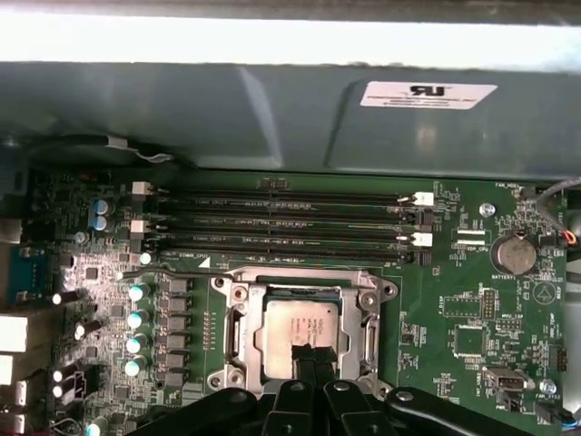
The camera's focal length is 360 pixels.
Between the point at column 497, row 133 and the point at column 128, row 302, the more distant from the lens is the point at column 128, row 302.
